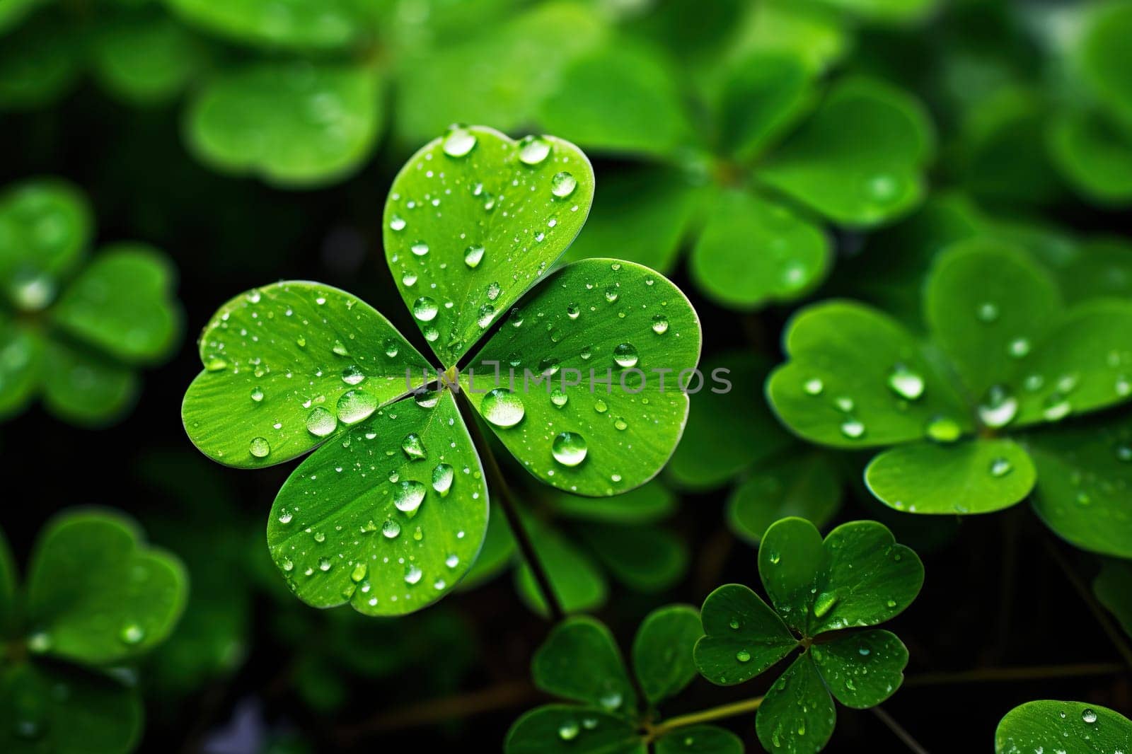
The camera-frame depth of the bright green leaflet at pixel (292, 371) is 68 mm.
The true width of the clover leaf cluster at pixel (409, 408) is 30 mm.
